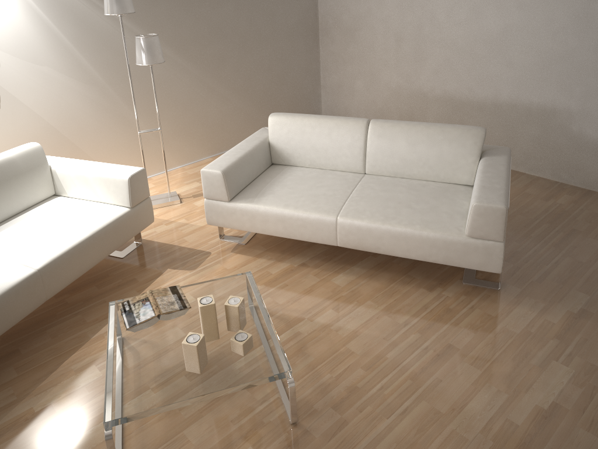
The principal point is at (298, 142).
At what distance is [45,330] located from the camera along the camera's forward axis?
2668 millimetres

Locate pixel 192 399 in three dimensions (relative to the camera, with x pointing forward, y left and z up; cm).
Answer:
(189, 39, -95)

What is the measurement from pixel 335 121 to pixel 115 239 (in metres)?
1.57

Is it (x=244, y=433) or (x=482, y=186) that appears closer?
(x=244, y=433)

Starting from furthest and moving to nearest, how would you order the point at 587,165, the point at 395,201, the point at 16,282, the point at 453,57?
1. the point at 453,57
2. the point at 587,165
3. the point at 395,201
4. the point at 16,282

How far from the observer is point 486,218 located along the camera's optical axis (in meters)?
2.55

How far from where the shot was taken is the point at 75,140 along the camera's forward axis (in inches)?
159

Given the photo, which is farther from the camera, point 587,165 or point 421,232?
point 587,165

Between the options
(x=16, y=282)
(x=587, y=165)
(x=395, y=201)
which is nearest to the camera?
(x=16, y=282)

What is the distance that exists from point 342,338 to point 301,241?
0.95 metres

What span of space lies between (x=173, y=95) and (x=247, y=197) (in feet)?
5.76

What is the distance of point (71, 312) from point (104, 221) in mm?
512

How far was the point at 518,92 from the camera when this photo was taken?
413cm

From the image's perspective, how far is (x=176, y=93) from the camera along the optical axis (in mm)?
4562

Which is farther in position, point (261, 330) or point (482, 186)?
point (482, 186)

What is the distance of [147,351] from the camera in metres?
2.13

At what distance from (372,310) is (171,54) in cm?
283

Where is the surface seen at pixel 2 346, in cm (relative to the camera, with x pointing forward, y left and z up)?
(257, 149, -102)

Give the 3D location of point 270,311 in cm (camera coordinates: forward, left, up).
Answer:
(273, 15, -90)

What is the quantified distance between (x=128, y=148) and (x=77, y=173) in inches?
44.9

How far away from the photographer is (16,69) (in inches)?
143

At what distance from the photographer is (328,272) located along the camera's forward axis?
3.05 metres

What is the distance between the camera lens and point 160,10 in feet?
14.1
